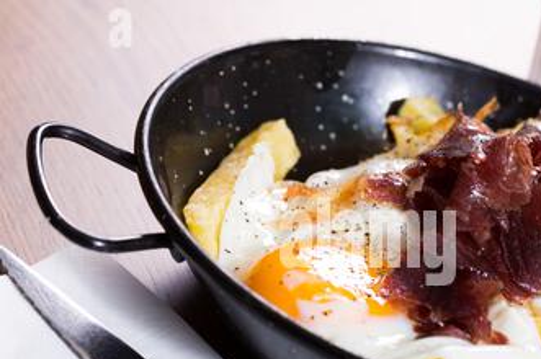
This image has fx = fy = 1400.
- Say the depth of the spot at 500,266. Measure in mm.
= 397
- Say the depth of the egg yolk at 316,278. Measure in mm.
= 382
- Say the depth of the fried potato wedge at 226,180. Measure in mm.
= 423
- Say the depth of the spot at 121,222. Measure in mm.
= 448
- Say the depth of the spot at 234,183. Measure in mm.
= 421
